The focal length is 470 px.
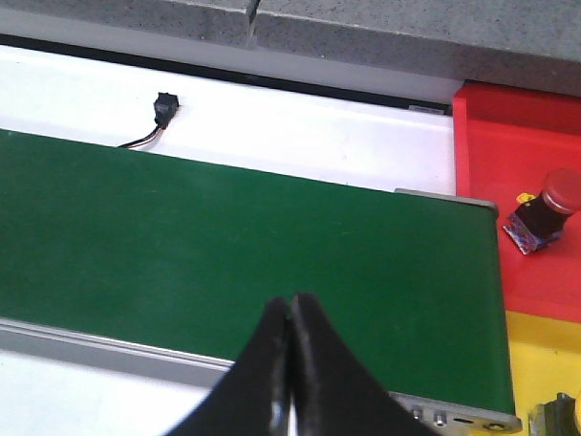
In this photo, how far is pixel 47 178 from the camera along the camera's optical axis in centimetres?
35.4

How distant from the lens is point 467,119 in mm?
508

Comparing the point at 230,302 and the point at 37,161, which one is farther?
the point at 37,161

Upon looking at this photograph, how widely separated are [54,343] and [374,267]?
0.712ft

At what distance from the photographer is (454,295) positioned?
318mm

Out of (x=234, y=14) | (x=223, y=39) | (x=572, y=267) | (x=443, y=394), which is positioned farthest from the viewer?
(x=223, y=39)

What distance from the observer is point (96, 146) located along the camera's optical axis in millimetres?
372

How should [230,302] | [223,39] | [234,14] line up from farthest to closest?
[223,39]
[234,14]
[230,302]

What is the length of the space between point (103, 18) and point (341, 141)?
0.900 ft

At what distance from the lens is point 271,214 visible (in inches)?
13.62

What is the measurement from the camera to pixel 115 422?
0.330 metres

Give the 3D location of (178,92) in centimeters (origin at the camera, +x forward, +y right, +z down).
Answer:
(51.4, -12.3, -13.8)

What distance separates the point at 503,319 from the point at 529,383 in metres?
0.082

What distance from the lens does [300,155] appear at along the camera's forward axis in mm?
471

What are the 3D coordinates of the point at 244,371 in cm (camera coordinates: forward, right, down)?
(8.0, -0.8, 2.6)

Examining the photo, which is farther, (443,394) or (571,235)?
(571,235)

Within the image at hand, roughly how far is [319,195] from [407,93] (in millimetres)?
221

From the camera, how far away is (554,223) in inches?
15.04

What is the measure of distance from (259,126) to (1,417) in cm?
32.9

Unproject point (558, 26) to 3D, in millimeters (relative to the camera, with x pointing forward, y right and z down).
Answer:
(456, 260, -186)

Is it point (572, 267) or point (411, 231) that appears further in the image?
point (572, 267)

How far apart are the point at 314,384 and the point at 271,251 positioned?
0.833 ft

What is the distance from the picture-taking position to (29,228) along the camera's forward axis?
329mm
